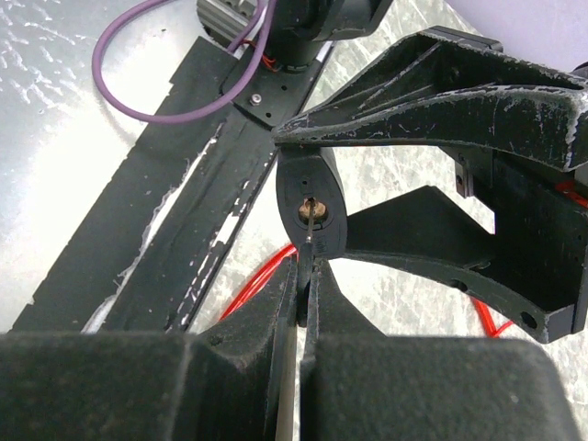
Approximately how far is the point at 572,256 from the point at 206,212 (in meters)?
0.318

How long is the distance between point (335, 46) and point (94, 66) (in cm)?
27.5

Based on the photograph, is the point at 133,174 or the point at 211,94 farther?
the point at 211,94

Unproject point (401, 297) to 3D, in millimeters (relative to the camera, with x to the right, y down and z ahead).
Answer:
(126, 90, 461)

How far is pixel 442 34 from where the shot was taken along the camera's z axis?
0.158 metres

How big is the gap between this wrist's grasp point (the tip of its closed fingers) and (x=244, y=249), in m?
0.257

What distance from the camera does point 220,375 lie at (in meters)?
0.043

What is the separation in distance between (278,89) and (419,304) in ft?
0.977

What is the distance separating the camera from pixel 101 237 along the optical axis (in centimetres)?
35.0

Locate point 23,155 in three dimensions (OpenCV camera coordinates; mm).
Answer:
(-222, -53, 341)

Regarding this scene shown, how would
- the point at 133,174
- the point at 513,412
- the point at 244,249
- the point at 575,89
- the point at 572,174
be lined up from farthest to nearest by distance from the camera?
the point at 244,249
the point at 133,174
the point at 572,174
the point at 575,89
the point at 513,412

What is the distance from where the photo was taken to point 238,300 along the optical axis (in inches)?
14.84

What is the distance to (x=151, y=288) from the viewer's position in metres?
0.359

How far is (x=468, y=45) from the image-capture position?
14.0 cm

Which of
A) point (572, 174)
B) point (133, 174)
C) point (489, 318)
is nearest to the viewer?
point (572, 174)

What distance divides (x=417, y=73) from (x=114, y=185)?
0.292m

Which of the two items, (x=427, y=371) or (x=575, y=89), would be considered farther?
(x=575, y=89)

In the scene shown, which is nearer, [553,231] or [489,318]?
[553,231]

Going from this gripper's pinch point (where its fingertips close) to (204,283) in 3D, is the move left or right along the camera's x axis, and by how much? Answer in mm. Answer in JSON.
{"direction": "left", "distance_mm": 88}

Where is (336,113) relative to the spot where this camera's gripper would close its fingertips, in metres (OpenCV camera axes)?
(0.014, -0.064, 0.021)

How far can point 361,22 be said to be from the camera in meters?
0.355

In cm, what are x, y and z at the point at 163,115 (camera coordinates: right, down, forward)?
(-12.4, -10.0, 38.9)

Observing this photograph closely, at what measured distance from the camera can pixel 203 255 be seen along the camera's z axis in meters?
0.384

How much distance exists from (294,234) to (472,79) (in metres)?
0.098

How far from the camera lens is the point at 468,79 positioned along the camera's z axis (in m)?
0.143

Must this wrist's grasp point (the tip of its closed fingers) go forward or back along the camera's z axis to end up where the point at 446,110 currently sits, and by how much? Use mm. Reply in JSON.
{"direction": "back", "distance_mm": 22}
